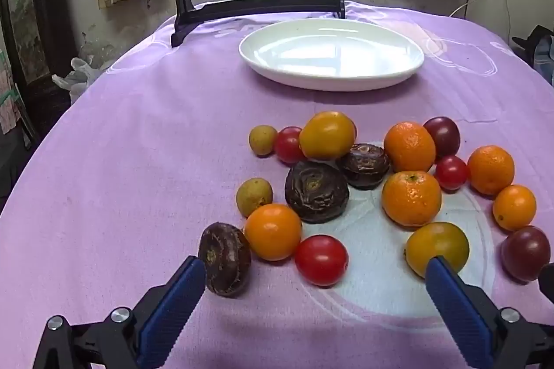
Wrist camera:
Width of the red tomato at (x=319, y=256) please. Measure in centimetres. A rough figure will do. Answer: The red tomato at (x=319, y=256) measures 3 cm across.
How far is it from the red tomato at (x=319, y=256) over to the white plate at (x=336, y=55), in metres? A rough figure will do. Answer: Going straight from the red tomato at (x=319, y=256) to the white plate at (x=336, y=55) covers 0.32 m.
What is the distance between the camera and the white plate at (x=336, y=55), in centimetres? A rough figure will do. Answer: Looking through the camera, the white plate at (x=336, y=55) is about 36 cm away.
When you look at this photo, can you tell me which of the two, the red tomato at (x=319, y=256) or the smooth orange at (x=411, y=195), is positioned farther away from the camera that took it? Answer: Of the two, the red tomato at (x=319, y=256) and the smooth orange at (x=411, y=195), the farther is the smooth orange.
